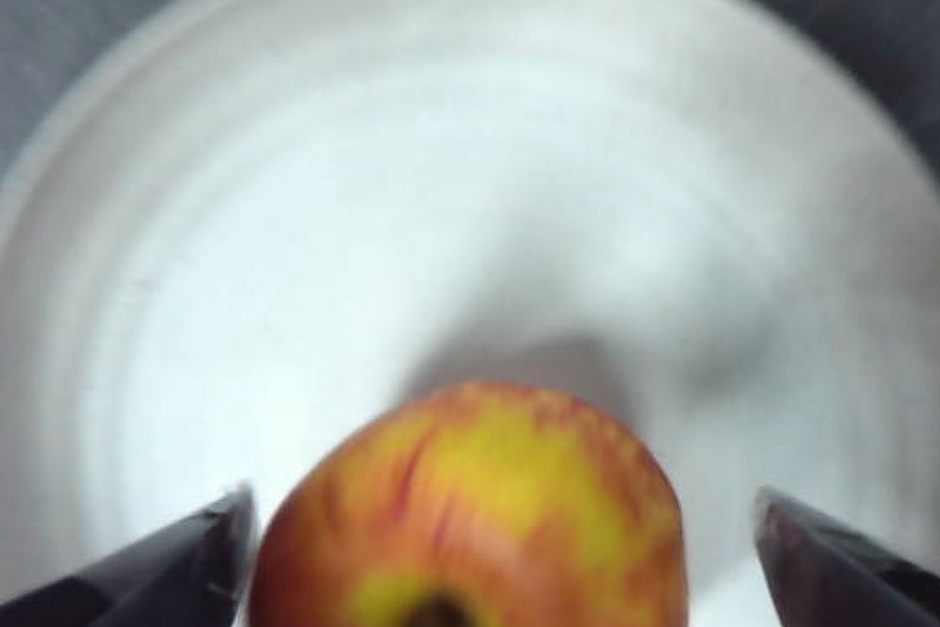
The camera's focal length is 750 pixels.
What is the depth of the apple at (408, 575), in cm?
10.7
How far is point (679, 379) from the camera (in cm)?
16.0
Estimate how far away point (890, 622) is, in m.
0.097
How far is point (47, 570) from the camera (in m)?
0.160
